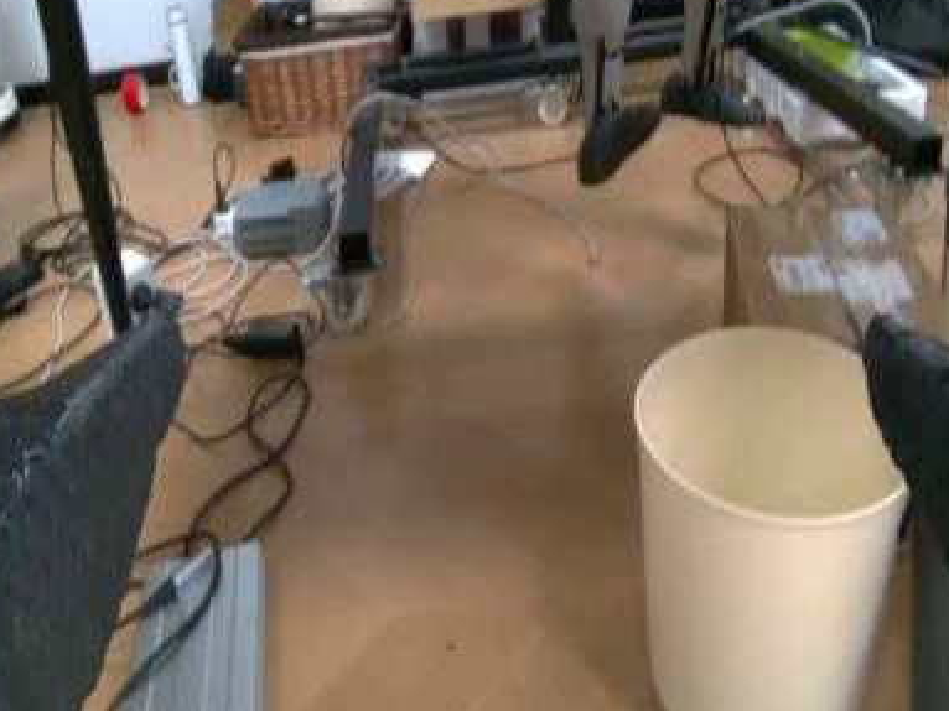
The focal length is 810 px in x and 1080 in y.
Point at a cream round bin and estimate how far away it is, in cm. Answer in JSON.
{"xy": [769, 479], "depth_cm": 77.3}
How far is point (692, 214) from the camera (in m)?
1.555
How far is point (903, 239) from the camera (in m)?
0.963
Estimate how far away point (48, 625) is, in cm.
8.5
